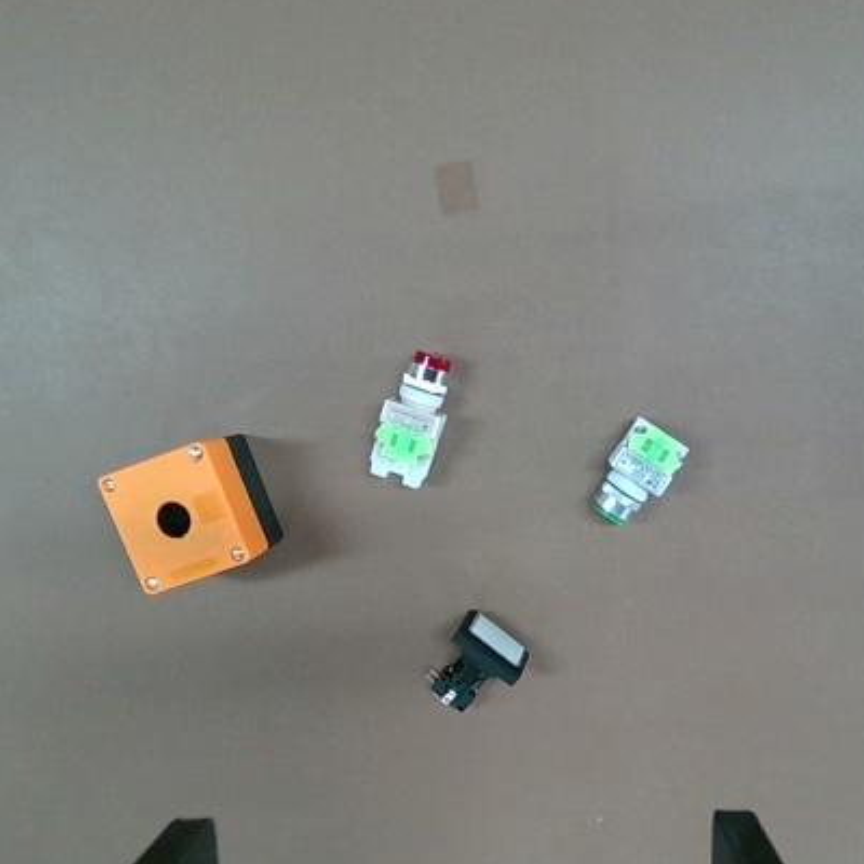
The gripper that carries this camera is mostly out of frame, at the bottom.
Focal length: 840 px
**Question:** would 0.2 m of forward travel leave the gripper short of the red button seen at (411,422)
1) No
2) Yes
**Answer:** 2

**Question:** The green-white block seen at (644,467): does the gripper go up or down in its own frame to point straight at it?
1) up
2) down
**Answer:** 1

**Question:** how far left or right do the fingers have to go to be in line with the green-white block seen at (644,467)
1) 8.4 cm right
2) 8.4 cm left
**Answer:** 1

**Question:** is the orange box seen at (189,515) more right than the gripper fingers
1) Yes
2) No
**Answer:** 2

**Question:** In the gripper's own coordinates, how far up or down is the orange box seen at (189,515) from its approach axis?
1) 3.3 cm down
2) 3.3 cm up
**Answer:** 2

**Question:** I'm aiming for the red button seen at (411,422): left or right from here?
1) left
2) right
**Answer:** 1

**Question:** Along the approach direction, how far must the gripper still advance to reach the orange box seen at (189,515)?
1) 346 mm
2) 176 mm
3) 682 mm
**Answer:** 1

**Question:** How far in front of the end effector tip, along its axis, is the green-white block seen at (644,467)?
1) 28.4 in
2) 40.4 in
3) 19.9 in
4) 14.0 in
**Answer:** 4

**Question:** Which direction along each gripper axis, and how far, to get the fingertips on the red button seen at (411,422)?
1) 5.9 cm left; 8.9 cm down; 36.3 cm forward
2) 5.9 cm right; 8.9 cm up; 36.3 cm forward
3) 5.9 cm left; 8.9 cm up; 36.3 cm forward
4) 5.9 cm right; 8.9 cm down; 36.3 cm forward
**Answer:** 3

